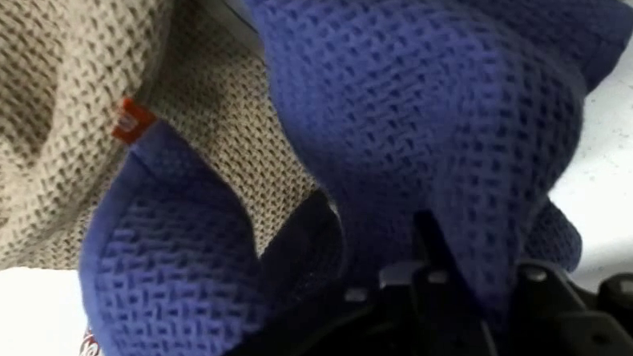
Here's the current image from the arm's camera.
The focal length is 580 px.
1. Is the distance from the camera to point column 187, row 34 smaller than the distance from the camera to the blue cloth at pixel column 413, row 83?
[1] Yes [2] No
2
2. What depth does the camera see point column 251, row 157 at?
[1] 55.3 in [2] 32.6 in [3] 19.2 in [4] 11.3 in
4
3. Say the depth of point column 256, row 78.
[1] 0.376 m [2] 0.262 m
2
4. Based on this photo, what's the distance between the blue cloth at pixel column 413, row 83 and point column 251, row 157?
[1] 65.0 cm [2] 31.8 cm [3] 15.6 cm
3
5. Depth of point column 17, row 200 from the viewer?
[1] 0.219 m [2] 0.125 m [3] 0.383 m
1
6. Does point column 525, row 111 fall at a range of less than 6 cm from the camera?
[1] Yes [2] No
2
